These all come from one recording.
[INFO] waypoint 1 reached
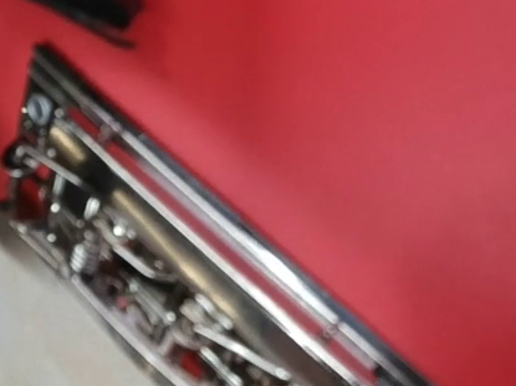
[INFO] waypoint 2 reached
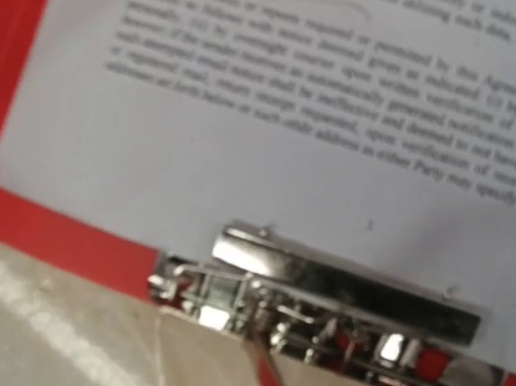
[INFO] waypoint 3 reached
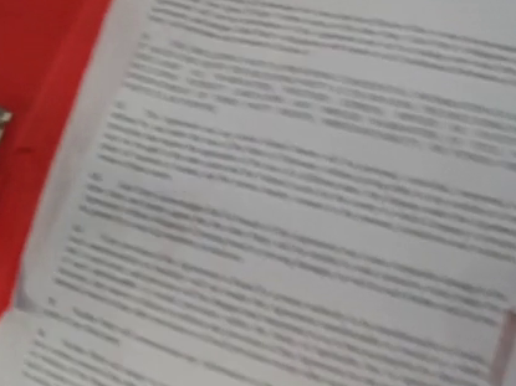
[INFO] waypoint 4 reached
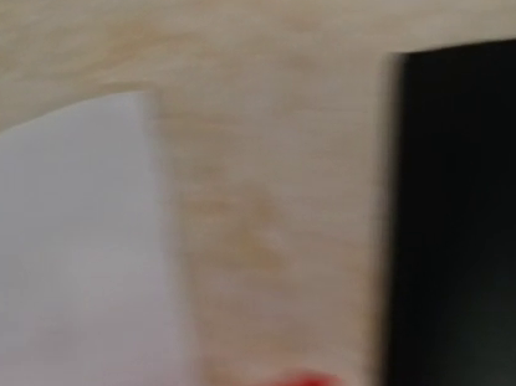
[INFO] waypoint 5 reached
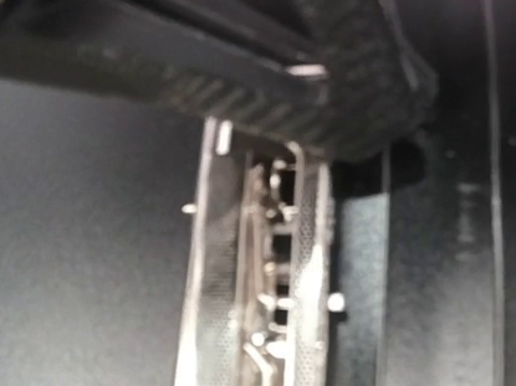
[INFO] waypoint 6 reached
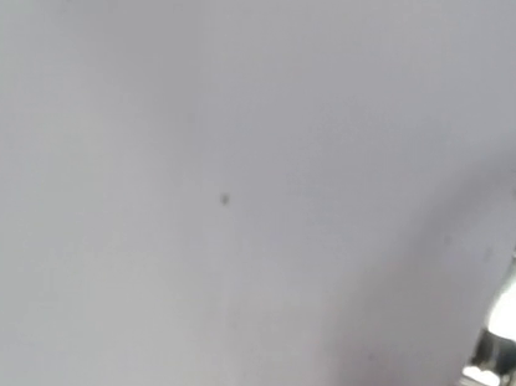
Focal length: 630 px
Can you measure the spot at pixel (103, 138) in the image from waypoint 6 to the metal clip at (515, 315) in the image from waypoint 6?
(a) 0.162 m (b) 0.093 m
(b) 0.093 m
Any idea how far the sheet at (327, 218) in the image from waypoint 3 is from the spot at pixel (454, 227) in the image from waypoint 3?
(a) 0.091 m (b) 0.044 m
(b) 0.044 m
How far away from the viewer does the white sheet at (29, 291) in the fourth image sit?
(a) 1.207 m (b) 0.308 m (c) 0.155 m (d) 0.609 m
(b) 0.308 m
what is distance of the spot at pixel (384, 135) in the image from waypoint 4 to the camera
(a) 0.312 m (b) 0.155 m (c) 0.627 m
(a) 0.312 m
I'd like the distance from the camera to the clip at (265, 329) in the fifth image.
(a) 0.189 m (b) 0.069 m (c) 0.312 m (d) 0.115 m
(d) 0.115 m
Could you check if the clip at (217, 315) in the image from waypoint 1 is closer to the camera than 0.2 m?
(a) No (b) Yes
(b) Yes
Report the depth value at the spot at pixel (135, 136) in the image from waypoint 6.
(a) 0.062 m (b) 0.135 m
(b) 0.135 m
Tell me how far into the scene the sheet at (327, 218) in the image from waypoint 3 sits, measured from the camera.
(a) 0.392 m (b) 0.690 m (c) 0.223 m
(c) 0.223 m
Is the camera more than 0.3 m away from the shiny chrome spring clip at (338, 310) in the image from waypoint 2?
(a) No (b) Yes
(a) No
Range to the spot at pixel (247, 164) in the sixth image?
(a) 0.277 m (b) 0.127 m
(b) 0.127 m
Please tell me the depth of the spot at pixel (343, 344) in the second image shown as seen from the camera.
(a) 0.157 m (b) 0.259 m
(a) 0.157 m
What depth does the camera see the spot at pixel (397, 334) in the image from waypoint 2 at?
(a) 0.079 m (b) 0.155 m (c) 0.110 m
(b) 0.155 m
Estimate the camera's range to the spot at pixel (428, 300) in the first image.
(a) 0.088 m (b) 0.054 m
(a) 0.088 m
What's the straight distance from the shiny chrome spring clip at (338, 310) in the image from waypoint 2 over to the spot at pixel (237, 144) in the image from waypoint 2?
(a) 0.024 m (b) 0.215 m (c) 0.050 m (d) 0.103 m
(c) 0.050 m
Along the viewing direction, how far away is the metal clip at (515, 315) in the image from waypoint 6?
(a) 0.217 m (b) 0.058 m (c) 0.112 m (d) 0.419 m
(c) 0.112 m
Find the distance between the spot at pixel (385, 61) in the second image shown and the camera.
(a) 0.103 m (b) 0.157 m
(b) 0.157 m
